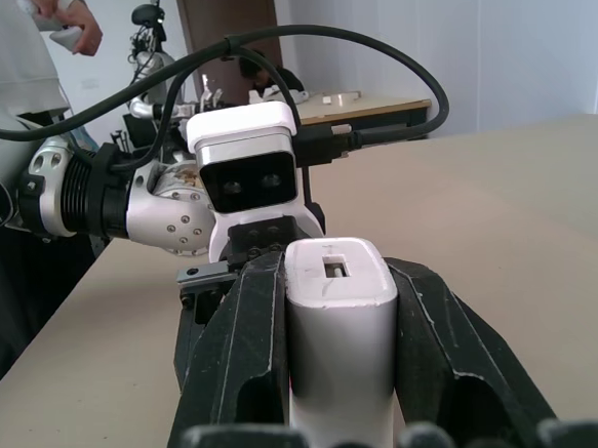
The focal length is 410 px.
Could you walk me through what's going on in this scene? Dark gripper fingers in the foreground surround a white, rounded block-like object with a small square opening on top. Behind it, a white and black robot arm with a camera-like module and looping black cables extends over a beige tabletop. In the background there are more robotic equipment, another table, a dark-haired person, and part of someone else at the upper left.
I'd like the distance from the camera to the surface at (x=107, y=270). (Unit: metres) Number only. 0.388
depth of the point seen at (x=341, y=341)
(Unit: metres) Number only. 0.076
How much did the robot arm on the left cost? Can't tell from the photo.
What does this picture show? It shows a close view of a white object between dark gripper fingers, with another robot arm over a beige table and people in the background.
